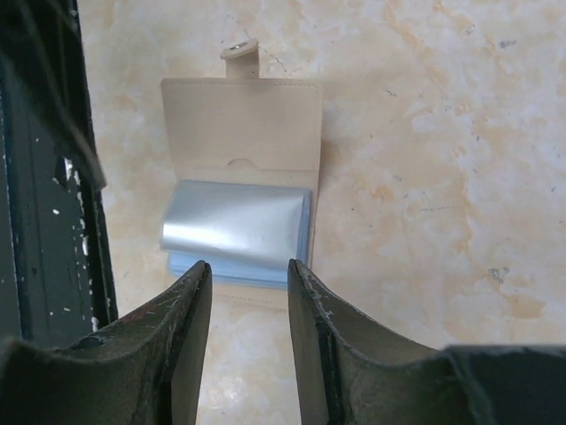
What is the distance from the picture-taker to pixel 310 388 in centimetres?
9.3

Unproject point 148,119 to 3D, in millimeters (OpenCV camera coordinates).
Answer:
(-106, -73, 297)

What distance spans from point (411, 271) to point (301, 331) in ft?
0.554

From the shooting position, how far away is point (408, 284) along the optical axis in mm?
258

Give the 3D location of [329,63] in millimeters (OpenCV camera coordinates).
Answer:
(33, -108, 282)

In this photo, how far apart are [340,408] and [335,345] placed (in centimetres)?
1.2

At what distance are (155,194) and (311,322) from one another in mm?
228

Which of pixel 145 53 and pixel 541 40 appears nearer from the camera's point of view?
pixel 541 40

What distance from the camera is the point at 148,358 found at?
0.061 meters

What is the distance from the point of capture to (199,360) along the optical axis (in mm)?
117

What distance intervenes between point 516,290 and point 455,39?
0.172 meters

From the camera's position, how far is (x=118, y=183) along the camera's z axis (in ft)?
0.965

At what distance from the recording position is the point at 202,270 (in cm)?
12.7

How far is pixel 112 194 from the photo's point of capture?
294 mm

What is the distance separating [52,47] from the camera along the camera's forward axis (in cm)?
16.2

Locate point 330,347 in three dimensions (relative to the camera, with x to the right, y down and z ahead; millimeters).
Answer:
(9, 25, 73)

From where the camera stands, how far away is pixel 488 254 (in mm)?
254

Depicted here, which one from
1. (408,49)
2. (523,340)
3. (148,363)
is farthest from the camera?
(408,49)

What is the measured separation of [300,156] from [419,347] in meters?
0.201

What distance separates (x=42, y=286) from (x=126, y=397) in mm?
296

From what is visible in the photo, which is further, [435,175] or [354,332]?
[435,175]

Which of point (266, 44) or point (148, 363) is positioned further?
point (266, 44)

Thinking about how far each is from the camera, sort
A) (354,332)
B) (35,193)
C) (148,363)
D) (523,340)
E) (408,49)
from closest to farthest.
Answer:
(148,363), (354,332), (523,340), (408,49), (35,193)
